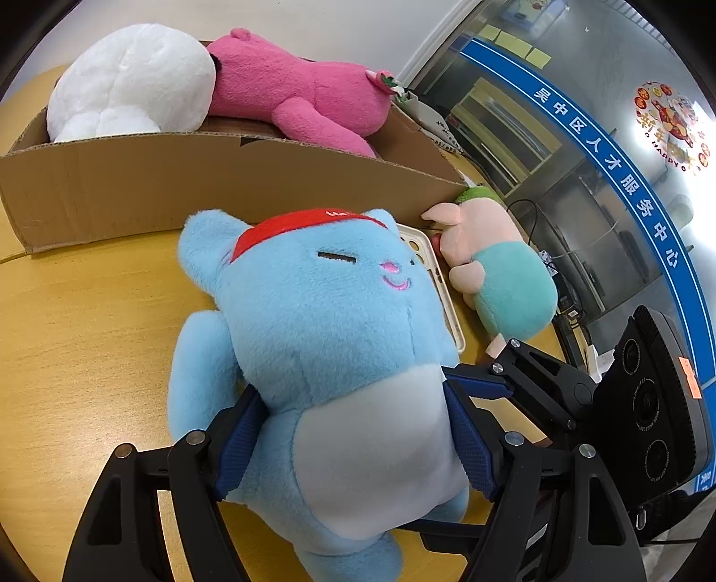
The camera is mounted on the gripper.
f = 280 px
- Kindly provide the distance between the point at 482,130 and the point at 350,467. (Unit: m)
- About 1.052 m
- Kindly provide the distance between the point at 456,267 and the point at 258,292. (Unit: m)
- About 0.216 m
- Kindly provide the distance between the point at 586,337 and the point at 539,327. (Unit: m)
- About 0.627 m
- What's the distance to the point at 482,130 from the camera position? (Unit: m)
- About 0.740 m
